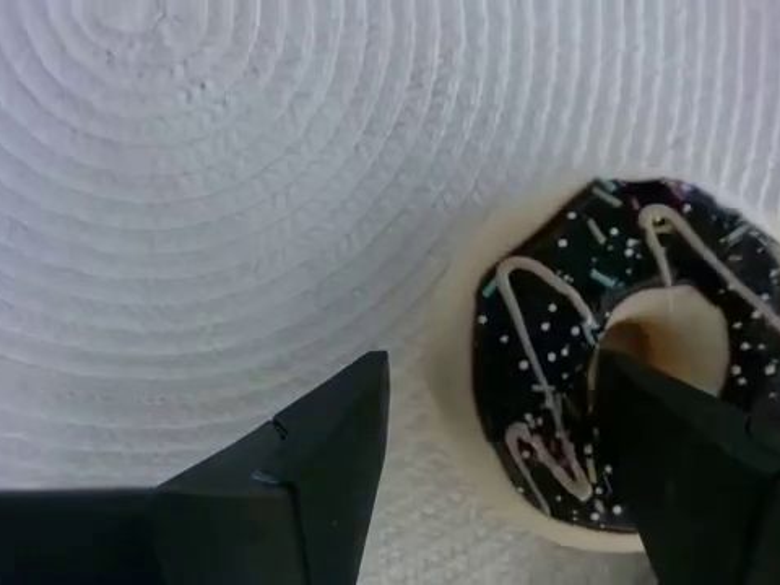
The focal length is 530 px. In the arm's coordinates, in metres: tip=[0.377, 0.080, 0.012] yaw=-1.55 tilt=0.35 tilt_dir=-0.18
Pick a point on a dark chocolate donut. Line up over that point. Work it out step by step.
Dark chocolate donut: pixel (733, 309)
Spot straight below the gripper: (504, 382)
Error right in the picture ≈ 0.038 m
Error up in the picture ≈ 0.016 m
Picture right, in the arm's axes = (cos(yaw), sin(yaw)) = (cos(-1.55), sin(-1.55)) = (0.021, -1.000)
Picture up, in the arm's axes = (-sin(yaw), cos(yaw)) = (1.000, 0.021)
Move = error right × picture right + error up × picture up = 0.038 × (0.021, -1.000) + 0.016 × (1.000, 0.021) = (0.017, -0.038) m
Goal = tip + move = (0.377, 0.080) + (0.017, -0.038) = (0.394, 0.042) m
Distance to move = √(0.017² + (-0.038)²) = 0.042 m
Lined up to begin with (within 0.02 m)? 0.042 ≥ 0.02, so no
